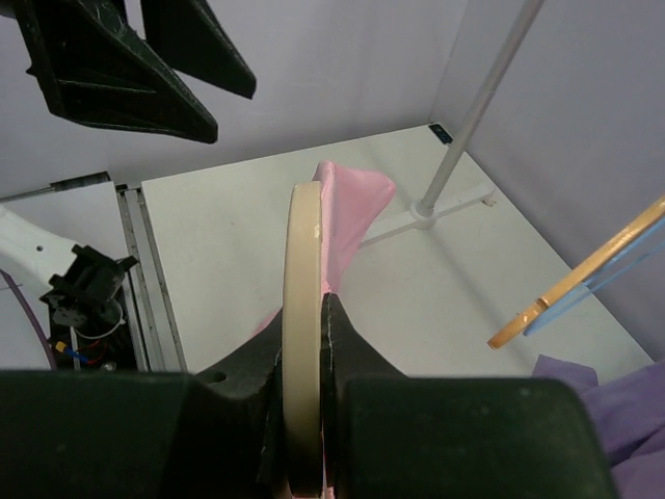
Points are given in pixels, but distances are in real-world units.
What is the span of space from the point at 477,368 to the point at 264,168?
0.55 metres

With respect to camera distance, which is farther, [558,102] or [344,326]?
[558,102]

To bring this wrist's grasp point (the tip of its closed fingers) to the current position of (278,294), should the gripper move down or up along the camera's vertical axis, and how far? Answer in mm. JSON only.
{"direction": "down", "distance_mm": 47}

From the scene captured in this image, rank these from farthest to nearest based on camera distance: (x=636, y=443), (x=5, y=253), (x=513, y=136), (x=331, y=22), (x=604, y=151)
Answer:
(x=513, y=136) > (x=331, y=22) > (x=604, y=151) > (x=636, y=443) > (x=5, y=253)

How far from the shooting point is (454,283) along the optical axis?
0.72m

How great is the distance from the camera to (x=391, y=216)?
795 mm

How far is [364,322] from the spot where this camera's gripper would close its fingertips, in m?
0.52

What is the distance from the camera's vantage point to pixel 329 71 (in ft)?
2.63

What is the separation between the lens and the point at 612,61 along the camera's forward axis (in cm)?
61.9

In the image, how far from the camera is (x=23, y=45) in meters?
0.56

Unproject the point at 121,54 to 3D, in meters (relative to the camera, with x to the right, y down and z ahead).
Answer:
(-0.103, -0.098, 0.196)

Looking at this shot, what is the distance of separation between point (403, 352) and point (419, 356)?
0.97 inches

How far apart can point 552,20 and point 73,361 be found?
3.014 feet

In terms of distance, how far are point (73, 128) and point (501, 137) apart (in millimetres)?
813

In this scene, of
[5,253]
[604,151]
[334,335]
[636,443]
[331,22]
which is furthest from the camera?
[331,22]

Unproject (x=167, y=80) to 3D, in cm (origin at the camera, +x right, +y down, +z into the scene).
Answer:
(-8.4, -8.9, 20.6)

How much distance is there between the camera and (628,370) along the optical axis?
0.65 m

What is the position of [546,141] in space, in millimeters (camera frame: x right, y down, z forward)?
(403, -215, 764)

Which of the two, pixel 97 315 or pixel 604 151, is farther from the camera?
pixel 604 151

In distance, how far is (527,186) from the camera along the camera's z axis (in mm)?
832

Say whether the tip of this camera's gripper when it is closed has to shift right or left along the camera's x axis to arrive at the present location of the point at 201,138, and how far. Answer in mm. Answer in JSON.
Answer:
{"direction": "left", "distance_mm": 68}

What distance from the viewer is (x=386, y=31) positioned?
78.3cm

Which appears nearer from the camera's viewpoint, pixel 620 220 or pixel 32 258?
pixel 32 258

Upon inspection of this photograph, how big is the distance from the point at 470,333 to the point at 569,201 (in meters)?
0.33

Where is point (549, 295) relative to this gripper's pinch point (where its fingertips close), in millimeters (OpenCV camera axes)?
(189, 17, 193)

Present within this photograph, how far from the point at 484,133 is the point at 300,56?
1.410 ft

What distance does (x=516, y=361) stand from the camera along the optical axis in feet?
2.10
